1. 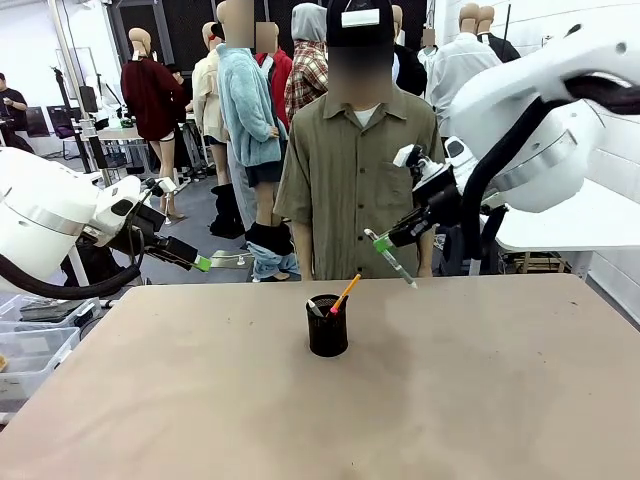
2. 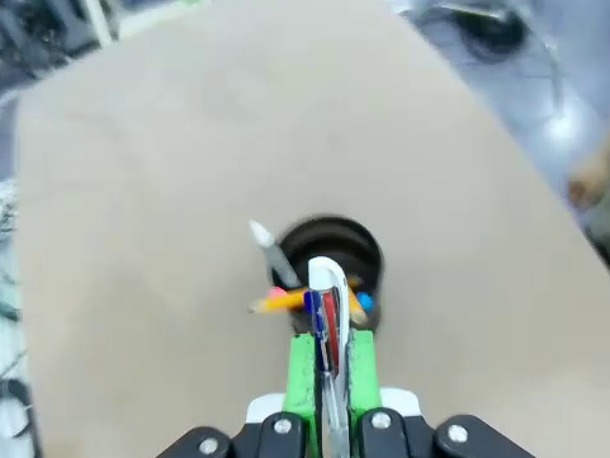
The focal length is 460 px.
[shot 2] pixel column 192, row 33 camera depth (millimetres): 636
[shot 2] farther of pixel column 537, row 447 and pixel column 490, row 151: pixel column 490, row 151
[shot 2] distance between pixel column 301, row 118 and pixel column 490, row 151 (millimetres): 216
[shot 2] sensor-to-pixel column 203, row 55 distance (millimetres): 605
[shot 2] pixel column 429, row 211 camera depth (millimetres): 443
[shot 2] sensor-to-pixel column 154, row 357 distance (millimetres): 401
